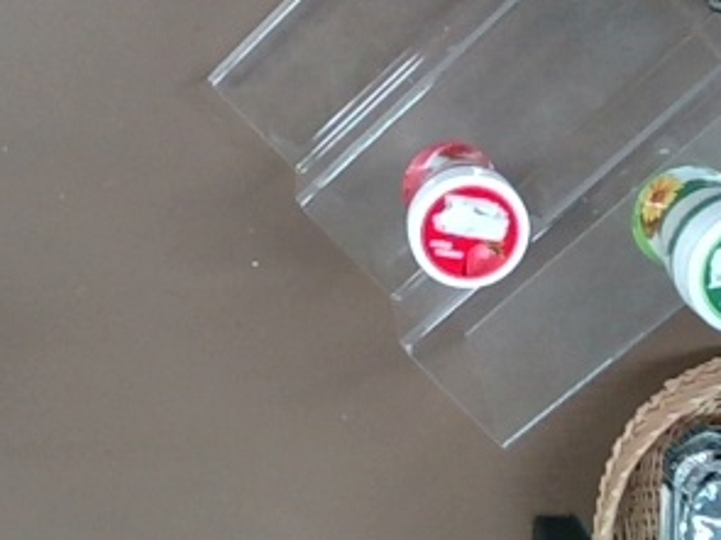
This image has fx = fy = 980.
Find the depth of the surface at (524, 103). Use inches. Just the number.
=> 22.5
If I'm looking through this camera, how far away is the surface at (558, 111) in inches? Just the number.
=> 22.6
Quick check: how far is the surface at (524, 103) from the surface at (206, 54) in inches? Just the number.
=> 7.5
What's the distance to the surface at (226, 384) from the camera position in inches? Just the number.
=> 24.9
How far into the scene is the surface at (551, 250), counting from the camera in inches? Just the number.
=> 21.9
